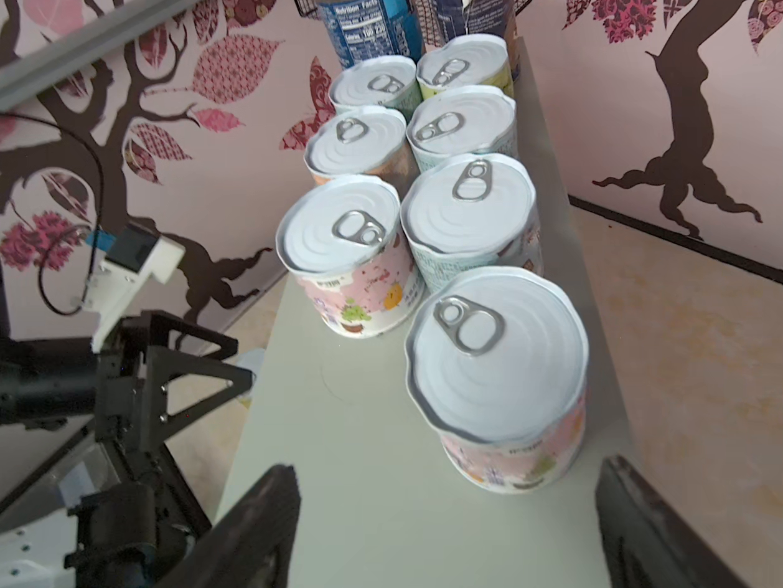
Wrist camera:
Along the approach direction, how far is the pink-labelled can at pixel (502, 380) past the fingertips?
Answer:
Still 0.059 meters.
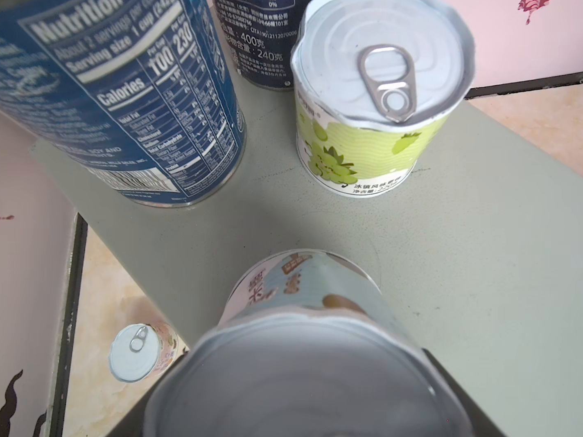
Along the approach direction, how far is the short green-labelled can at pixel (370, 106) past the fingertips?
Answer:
Still 0.051 meters.
